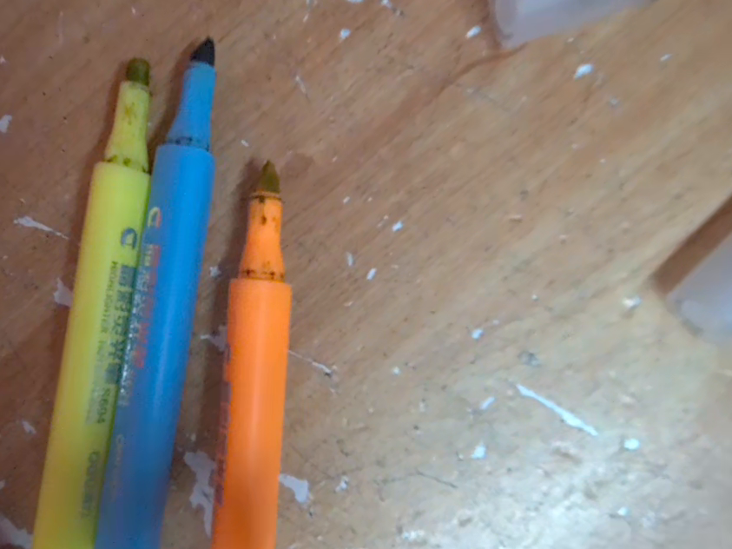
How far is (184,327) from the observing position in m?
0.131

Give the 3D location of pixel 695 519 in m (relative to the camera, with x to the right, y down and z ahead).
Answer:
(0.074, 0.054, 0.155)

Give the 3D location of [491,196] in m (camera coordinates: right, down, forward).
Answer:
(0.028, -0.017, 0.154)

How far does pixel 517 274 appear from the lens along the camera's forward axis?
0.505 ft

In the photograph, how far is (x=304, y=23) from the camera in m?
0.152

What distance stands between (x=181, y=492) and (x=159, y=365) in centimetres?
3.4

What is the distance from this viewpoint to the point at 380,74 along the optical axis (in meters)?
0.153

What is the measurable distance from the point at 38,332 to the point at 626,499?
0.149 meters

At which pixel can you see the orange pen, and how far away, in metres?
[247,488], 0.127 metres

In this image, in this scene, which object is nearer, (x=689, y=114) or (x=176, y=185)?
(x=176, y=185)

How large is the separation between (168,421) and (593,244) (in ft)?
0.357

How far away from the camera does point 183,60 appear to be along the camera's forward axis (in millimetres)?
147

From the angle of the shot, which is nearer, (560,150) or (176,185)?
(176,185)

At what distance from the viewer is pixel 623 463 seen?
0.154 meters

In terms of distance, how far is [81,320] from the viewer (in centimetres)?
12.7

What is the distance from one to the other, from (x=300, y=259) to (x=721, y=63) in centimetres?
10.8

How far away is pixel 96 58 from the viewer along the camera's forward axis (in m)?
0.144
